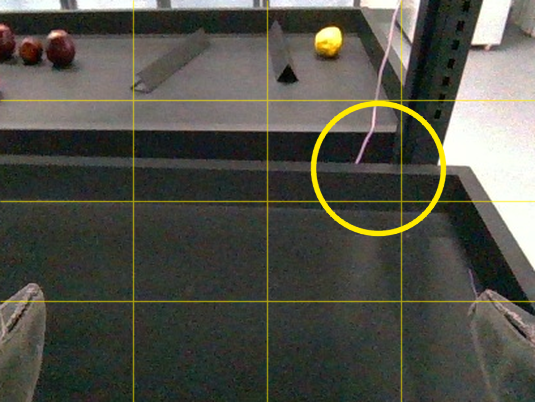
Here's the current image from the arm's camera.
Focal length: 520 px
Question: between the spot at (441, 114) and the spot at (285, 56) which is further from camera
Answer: the spot at (285, 56)

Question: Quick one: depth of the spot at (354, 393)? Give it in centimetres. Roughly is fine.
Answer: ~55 cm

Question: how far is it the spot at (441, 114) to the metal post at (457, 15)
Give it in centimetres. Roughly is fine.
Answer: ~14 cm

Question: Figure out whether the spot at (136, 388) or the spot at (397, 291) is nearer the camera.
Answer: the spot at (136, 388)

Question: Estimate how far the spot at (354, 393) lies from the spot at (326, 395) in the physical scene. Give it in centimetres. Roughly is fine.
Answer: ~3 cm

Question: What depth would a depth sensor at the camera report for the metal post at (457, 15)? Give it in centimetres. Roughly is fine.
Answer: ~68 cm

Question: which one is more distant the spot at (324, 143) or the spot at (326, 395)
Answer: the spot at (324, 143)

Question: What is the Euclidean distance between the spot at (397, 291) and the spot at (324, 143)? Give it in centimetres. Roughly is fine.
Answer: ~30 cm

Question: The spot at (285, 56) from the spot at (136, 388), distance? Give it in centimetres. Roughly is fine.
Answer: ~91 cm

